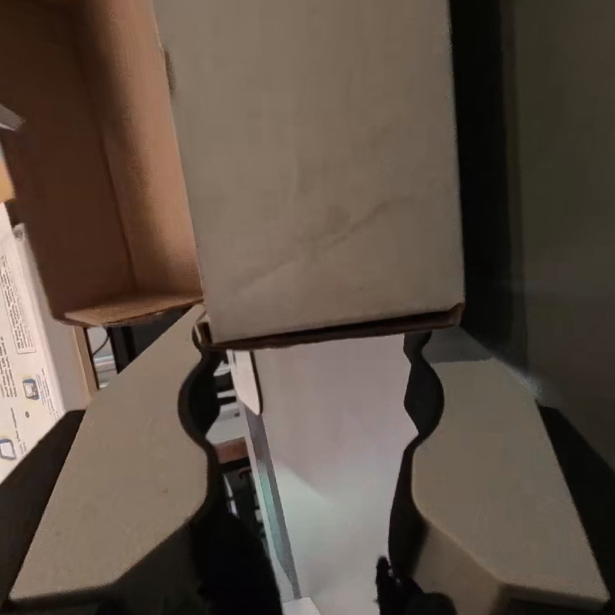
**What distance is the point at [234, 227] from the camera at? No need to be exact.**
Close to 8 centimetres.

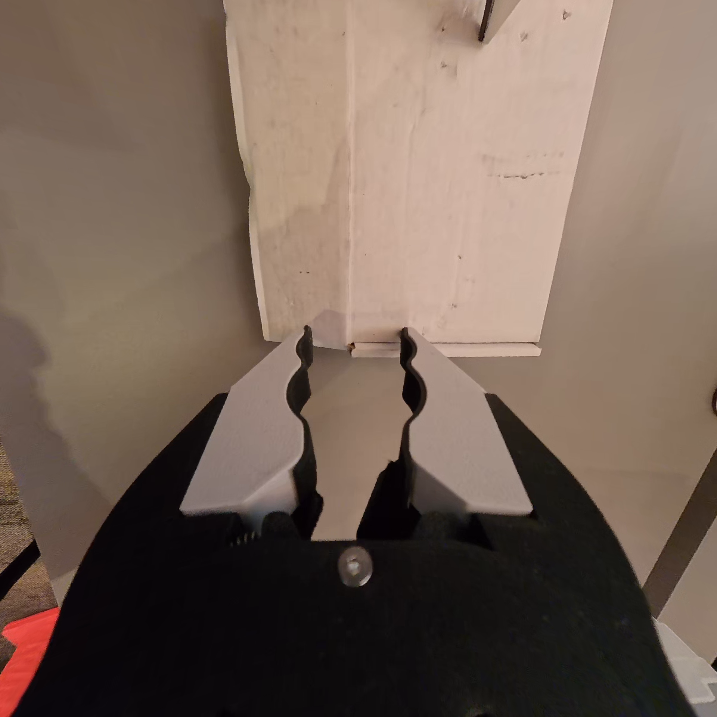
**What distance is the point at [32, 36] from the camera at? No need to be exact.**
Close to 14 centimetres.

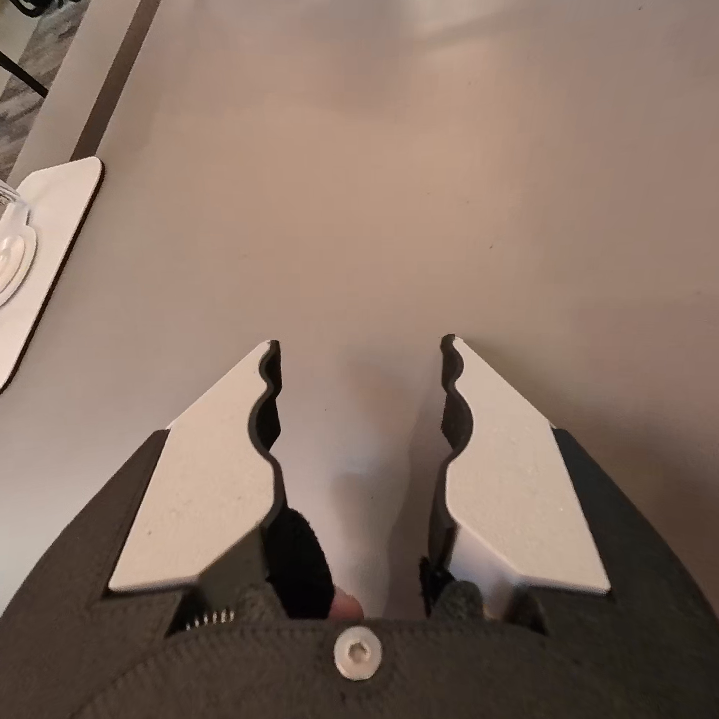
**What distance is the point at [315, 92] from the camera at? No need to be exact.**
Close to 25 centimetres.

